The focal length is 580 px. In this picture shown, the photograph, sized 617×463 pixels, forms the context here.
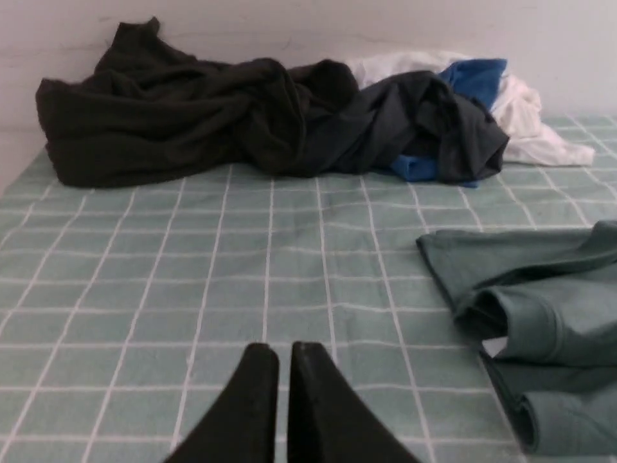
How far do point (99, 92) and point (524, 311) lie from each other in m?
0.48

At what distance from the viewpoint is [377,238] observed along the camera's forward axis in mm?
521

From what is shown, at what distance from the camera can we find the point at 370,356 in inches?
15.29

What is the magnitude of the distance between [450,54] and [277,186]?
314mm

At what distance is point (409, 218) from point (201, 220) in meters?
0.20

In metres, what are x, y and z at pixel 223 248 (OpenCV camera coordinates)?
(-0.074, 0.015, 0.503)

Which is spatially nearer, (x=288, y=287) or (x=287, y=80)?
(x=288, y=287)

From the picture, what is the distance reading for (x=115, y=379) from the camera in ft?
1.20

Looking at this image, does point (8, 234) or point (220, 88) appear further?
point (220, 88)

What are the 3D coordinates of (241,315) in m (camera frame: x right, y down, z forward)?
(-0.049, 0.062, 0.423)

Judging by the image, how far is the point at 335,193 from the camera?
0.59m

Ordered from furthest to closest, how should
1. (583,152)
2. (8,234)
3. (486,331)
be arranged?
1. (583,152)
2. (8,234)
3. (486,331)

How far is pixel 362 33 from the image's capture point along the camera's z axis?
757mm

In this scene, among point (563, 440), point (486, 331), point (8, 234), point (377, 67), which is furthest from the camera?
point (377, 67)

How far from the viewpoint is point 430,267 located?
478mm

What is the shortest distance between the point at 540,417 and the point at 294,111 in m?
0.39

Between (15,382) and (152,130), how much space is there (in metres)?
0.31

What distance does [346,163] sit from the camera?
24.98 inches

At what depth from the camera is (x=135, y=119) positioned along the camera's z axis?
0.59 meters

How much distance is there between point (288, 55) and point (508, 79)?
0.28 m

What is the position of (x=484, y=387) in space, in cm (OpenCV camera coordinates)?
(10.9, 9.7, 36.8)

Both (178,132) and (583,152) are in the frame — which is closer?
(178,132)

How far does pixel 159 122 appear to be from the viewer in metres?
0.59
